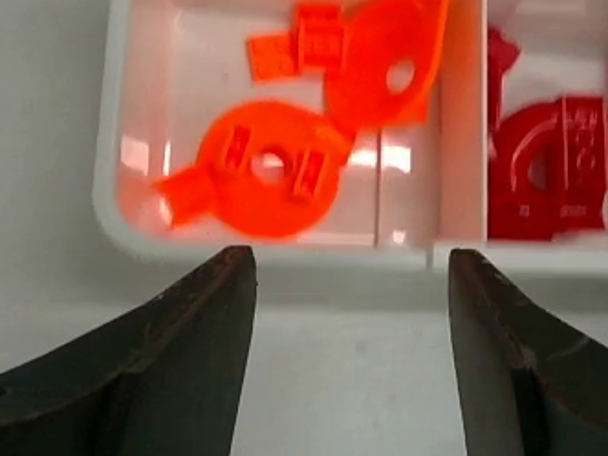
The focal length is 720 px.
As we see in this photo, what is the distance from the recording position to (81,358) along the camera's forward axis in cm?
9.3

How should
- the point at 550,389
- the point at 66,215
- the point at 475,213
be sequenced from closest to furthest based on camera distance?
the point at 550,389, the point at 475,213, the point at 66,215

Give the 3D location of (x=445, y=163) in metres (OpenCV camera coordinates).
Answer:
(0.049, -0.022, 0.240)

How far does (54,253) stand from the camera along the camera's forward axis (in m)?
0.231

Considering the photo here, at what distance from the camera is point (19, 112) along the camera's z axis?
233 mm

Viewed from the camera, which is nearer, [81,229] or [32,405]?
[32,405]

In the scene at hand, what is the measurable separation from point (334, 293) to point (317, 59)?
79 mm

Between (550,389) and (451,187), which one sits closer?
(550,389)

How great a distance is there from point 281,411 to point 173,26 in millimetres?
130

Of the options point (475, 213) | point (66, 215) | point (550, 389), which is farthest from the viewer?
point (66, 215)

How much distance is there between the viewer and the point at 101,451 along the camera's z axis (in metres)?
0.074

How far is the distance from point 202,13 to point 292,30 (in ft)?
0.099

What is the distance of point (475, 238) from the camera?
211 mm

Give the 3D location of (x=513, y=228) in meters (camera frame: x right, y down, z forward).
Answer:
(0.071, 0.000, 0.236)

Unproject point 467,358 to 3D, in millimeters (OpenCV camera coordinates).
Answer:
(28, 22, 122)

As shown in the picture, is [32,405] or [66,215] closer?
[32,405]

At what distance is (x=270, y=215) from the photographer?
0.232 m

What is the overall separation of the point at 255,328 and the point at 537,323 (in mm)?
149

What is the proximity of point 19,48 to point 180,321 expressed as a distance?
0.164 meters

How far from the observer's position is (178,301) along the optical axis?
0.375 feet

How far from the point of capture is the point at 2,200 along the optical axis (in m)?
0.231

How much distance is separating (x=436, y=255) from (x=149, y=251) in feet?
0.233

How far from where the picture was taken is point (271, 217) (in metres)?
0.233
